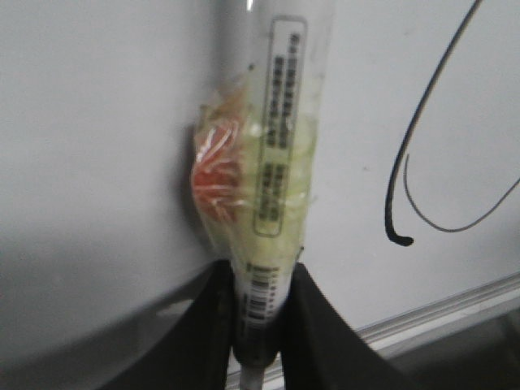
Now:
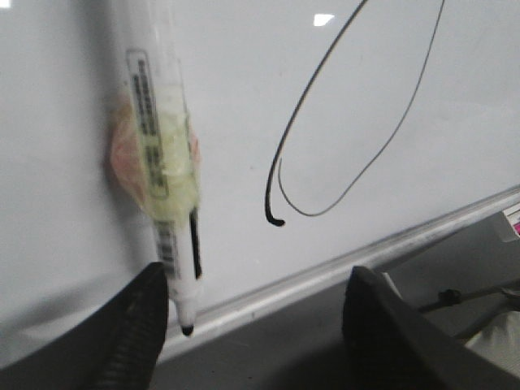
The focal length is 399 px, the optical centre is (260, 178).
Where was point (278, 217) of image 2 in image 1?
[403, 233]
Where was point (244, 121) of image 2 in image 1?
[354, 105]
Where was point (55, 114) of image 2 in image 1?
[103, 105]
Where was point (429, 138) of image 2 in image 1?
out of view
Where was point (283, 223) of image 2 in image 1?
[410, 241]
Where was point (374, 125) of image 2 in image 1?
out of view
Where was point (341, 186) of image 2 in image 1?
[496, 191]
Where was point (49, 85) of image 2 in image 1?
[91, 67]
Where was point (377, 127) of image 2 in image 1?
out of view
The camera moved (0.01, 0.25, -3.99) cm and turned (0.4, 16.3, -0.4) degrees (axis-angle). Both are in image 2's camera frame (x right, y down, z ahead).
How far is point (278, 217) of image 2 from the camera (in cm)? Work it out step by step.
In image 1: (403, 233)
Lens distortion: small
With the camera's turn undone = (403, 233) rotated by (-0.4, -16.3, 0.4) degrees = (284, 233)
Shift in y = 233 - 217 = 16 px
Pixels from centre = 233 - 178 = 55 px
Depth = (focal length * move down - pixels from centre * move ahead) / shift = (399 * 0.25 - 55 * (-3.99)) / 16 = (99.75 - (-219.45)) / 16 = 319.2 / 16 = 19.9 cm
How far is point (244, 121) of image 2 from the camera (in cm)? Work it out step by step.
In image 1: (354, 105)
Lens distortion: small
With the camera's turn undone = (354, 105) rotated by (-0.4, -16.3, 0.4) degrees = (239, 110)
Shift in y = 110 - 121 = -11 px
Pixels from centre = 110 - 178 = -68 px
Depth = (focal length * move down - pixels from centre * move ahead) / shift = (399 * 0.25 - (-68) * (-3.99)) / (-11) = (99.75 - 271.32) / (-11) = -171.57 / (-11) = 15.6 cm
